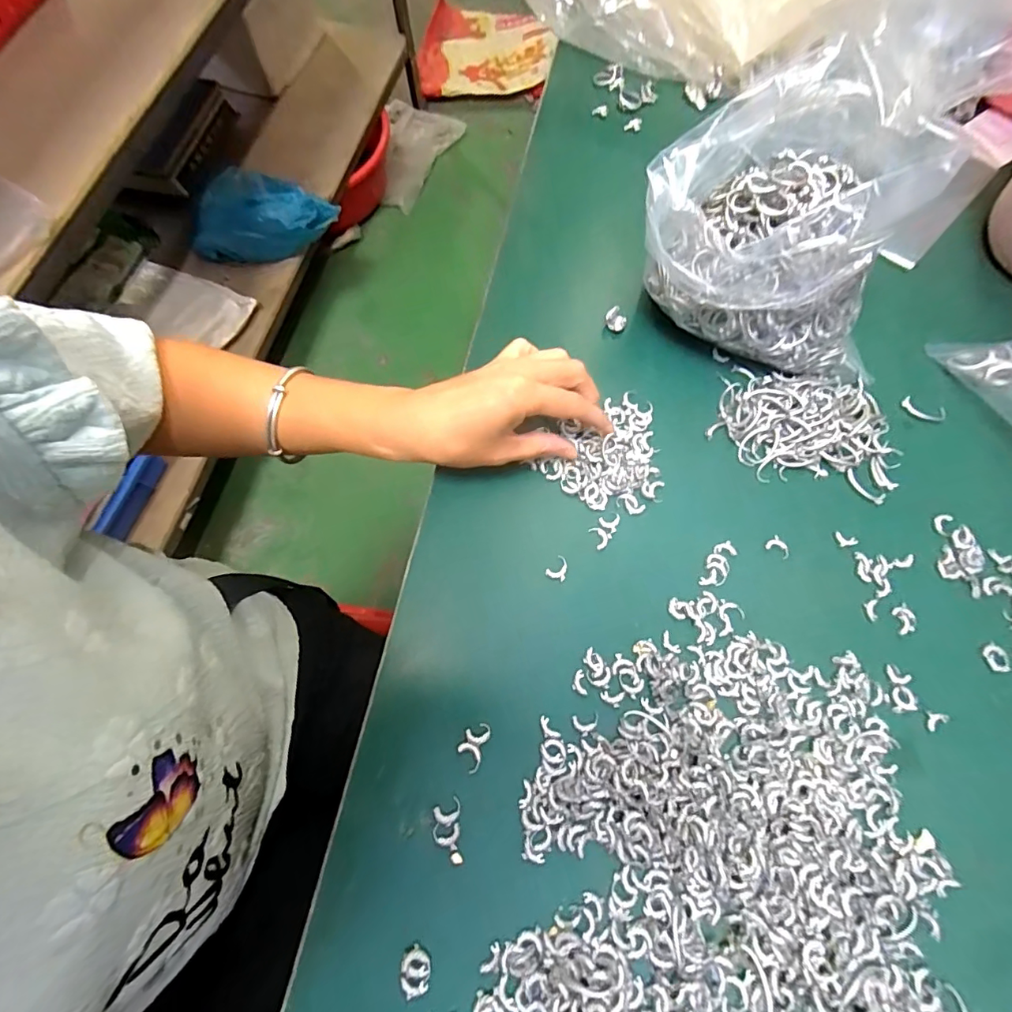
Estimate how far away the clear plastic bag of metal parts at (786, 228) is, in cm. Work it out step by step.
Edge pixels: (864, 45), (718, 348)
True size ~ 22.0 cm
Size in pixels = sqrt((864 - 718)**2 + (348 - 45)**2) = 336 px
Focal length ~ 500 px
Depth = focal length * true size / size in pixels = 500 * 22.0 / 336 = 32.7 cm
